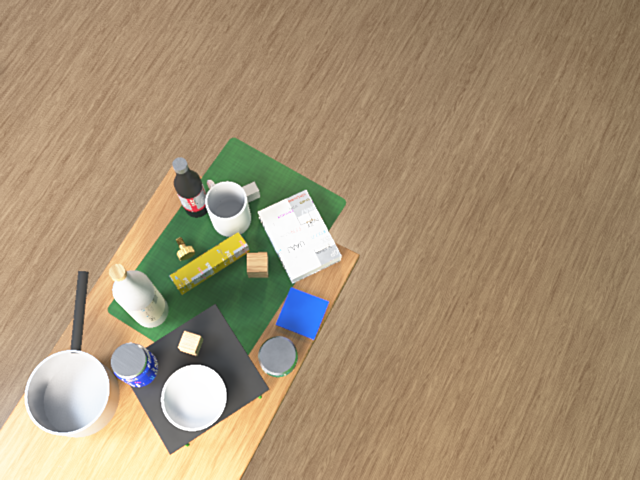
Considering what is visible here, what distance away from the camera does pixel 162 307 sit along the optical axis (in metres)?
1.610

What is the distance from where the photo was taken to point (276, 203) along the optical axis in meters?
1.719

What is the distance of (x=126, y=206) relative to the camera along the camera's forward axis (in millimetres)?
2769

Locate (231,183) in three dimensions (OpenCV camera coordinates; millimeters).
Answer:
(-196, -125, 1652)

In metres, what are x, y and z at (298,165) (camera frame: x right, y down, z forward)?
(-0.081, -0.282, 2.824)

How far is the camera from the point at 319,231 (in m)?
1.696

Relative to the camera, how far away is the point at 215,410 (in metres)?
1.439

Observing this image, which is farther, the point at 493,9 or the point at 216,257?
the point at 493,9

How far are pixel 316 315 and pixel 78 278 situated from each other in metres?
0.516

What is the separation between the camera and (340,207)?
1753mm

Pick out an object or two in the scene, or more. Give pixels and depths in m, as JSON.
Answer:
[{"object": "can", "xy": [278, 356], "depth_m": 1.601}, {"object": "mug", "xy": [228, 206], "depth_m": 1.749}]

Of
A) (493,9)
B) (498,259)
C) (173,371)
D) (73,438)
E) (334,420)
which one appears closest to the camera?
(173,371)

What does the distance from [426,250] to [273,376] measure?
4.028 feet

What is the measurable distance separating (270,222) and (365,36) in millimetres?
1554

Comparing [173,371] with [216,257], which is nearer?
[173,371]

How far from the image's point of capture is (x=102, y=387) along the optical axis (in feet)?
5.283

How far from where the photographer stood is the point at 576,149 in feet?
9.333

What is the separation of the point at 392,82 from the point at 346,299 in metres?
0.904
